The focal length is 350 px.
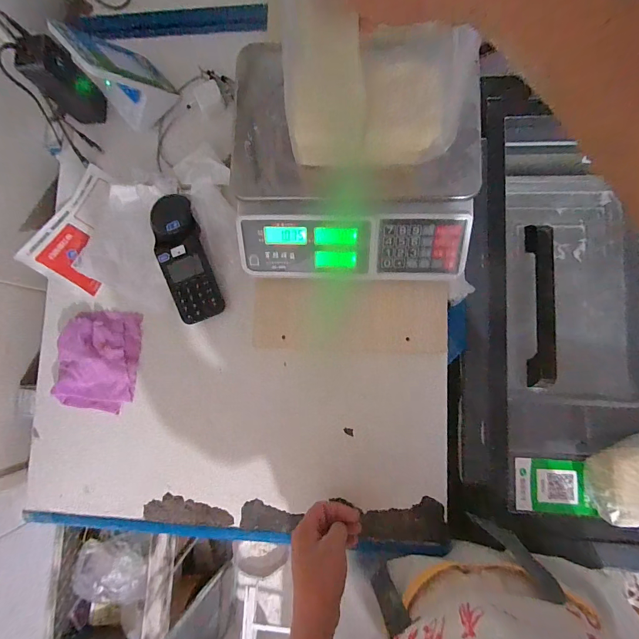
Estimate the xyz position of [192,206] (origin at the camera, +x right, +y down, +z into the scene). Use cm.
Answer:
(-20.9, -18.6, 57.0)

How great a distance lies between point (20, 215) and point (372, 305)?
69.5 centimetres

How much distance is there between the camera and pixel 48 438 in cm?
58.3

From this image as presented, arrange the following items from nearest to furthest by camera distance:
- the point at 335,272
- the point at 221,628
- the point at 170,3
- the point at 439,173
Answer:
the point at 439,173
the point at 335,272
the point at 170,3
the point at 221,628

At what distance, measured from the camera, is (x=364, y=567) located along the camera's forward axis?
0.501 metres

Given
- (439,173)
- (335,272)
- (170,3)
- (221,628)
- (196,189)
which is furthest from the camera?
(221,628)

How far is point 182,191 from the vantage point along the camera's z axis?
57.6 centimetres

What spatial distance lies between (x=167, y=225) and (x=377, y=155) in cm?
36.1

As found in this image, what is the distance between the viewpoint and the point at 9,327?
0.633 m

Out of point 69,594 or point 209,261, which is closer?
point 209,261

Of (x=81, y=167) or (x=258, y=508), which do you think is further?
(x=81, y=167)

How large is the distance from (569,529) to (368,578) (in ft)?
1.063

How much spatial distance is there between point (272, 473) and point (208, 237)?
0.387 meters

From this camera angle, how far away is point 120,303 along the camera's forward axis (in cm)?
59.3

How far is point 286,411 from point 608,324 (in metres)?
0.730

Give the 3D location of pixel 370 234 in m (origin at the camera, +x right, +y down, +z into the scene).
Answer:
(0.071, -0.117, 0.479)

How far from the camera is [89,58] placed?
1.700 feet

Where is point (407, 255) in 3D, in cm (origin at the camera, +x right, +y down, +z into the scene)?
(12.5, -9.2, 49.4)

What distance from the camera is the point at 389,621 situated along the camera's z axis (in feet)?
1.378

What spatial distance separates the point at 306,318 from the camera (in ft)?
1.776

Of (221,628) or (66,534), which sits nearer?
(66,534)

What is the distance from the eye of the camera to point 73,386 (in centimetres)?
56.9

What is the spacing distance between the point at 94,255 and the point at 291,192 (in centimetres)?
37.3
